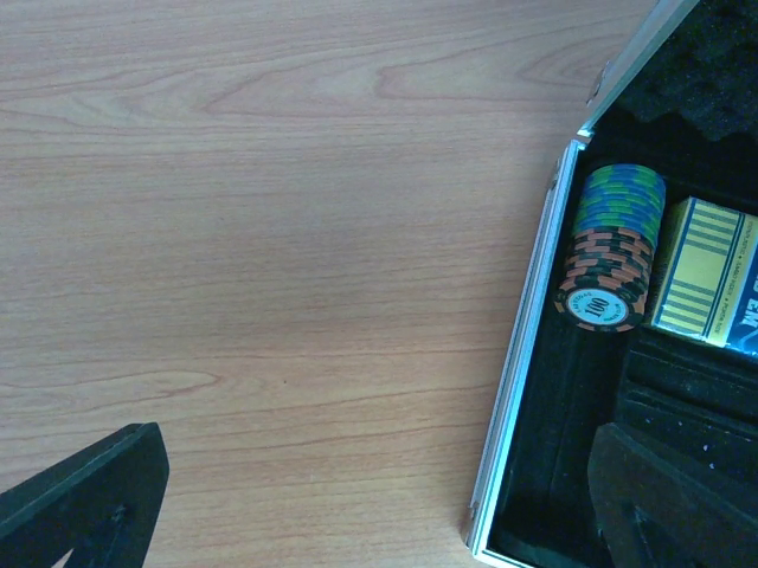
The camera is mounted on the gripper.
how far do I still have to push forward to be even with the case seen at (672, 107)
5.3 inches.
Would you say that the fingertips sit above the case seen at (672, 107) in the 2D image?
No.
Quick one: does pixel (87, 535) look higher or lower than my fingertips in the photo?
Lower.
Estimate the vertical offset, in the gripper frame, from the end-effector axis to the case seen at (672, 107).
Up 2.3 inches.
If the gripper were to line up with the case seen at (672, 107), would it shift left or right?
Right.
